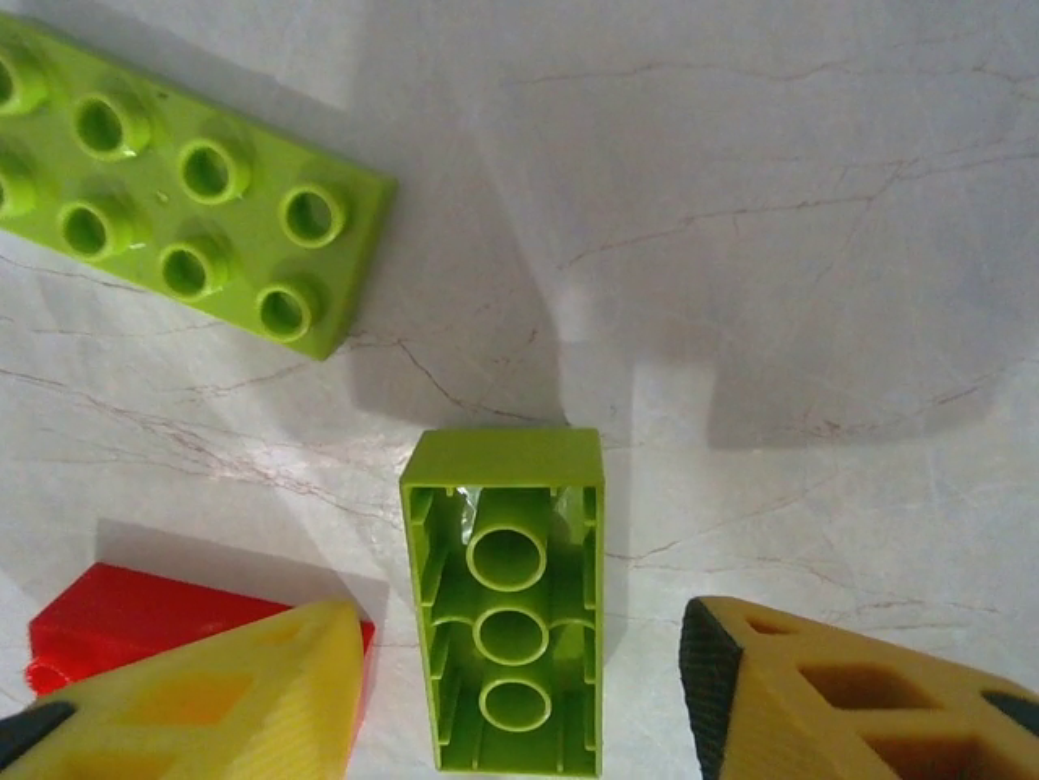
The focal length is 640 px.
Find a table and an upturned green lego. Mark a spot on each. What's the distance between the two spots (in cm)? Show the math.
Table: pixel (810, 244), depth ≈ 10.3 cm
Upturned green lego: pixel (507, 600), depth ≈ 10.8 cm
Offset in the image plane ≈ 7.7 cm
Depth offset = 10.8 − 10.3 = 0.5 cm
Total distance = √(offset in the image plane² + depth offset²) = √(7.7² + 0.5²) = 7.7 cm
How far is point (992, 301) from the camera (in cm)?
10.4
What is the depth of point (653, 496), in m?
0.122
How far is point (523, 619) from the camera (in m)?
0.114
